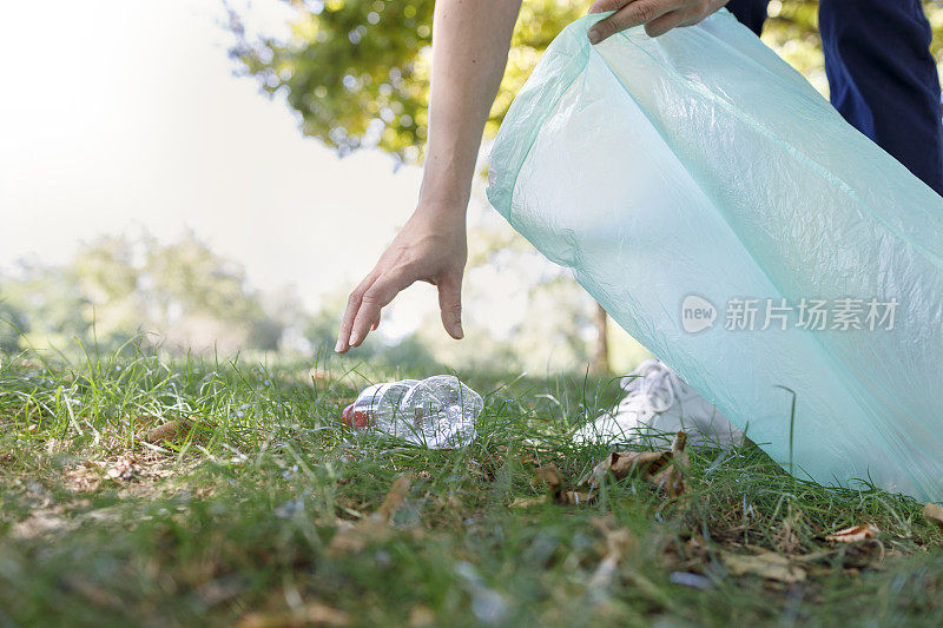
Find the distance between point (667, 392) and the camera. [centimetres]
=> 122.7 cm
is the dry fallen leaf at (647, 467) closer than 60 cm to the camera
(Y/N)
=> N
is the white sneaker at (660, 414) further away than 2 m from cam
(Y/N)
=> N
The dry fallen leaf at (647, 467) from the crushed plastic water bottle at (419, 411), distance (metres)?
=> 0.268 m
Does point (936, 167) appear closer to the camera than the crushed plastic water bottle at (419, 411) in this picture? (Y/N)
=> N
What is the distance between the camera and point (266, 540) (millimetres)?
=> 643 mm
